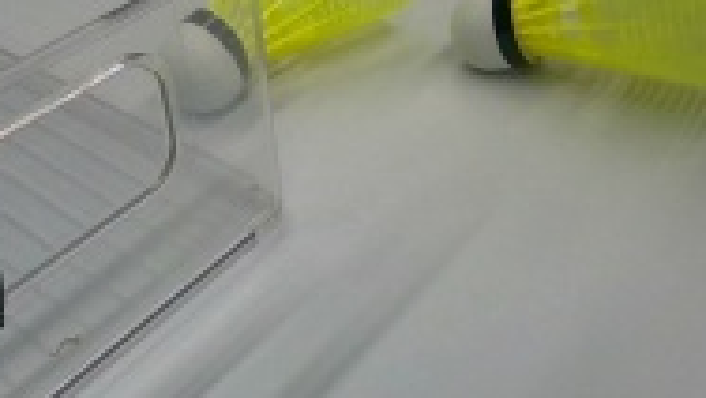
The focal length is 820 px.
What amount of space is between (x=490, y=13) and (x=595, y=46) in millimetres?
33

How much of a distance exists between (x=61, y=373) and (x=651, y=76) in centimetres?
17.8

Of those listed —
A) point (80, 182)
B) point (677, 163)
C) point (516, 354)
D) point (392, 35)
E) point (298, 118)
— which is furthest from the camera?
point (392, 35)

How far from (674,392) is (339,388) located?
0.225 feet

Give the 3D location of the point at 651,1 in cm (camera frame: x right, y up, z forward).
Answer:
(7.9, 5.3, 22.3)

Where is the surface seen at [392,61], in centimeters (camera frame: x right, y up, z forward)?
(1.3, 4.6, 27.7)

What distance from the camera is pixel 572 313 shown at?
188mm

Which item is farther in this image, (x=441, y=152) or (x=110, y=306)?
(x=441, y=152)

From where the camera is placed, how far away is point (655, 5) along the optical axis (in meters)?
0.222

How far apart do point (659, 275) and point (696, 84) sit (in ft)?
0.219

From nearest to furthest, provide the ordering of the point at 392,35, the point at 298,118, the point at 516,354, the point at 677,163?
the point at 516,354
the point at 677,163
the point at 298,118
the point at 392,35

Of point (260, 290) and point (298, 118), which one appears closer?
point (260, 290)

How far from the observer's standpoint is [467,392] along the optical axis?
0.172m

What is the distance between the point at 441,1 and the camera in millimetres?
309

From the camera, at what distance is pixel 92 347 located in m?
0.182

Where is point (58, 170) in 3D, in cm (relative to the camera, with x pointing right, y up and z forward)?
(-7.7, 0.7, 20.7)

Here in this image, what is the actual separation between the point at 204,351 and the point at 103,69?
7.2 cm

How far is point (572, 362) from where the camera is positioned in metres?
0.178

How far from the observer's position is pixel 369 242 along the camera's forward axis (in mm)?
209

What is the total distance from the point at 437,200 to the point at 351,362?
59 mm

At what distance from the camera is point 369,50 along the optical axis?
283 millimetres

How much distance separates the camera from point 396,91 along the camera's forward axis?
26.2cm
